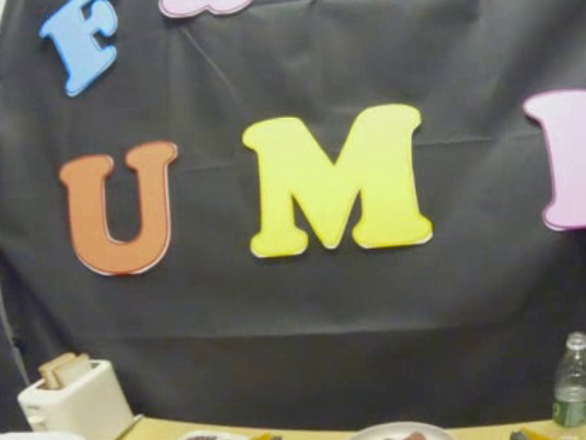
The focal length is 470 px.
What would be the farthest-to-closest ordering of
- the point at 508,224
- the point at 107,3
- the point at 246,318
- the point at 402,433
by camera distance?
the point at 107,3 → the point at 246,318 → the point at 508,224 → the point at 402,433

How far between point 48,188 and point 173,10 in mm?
553

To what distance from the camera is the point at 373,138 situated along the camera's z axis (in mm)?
872

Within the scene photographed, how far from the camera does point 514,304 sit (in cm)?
75.7

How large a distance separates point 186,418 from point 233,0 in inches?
41.89

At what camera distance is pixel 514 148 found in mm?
781

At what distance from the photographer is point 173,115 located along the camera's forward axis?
953mm

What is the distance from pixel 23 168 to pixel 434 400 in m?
1.137

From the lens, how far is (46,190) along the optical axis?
1008 millimetres

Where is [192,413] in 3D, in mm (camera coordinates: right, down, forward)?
(-244, 474, 918)

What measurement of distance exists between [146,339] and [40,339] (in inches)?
13.55

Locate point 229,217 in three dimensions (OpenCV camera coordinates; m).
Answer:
(-0.131, -0.006, 0.924)

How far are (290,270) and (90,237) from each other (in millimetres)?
483

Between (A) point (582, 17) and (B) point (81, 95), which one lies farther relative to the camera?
(B) point (81, 95)

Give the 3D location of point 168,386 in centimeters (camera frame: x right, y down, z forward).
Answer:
(-29.5, 40.6, 93.4)

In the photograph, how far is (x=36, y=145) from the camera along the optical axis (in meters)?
1.011

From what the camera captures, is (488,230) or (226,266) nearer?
(488,230)

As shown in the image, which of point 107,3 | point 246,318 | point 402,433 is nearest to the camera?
point 402,433

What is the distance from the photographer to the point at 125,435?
0.811m

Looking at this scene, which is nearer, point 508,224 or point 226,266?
point 508,224

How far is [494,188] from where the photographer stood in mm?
788

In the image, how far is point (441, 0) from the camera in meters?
0.839

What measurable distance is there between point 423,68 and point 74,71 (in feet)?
2.739
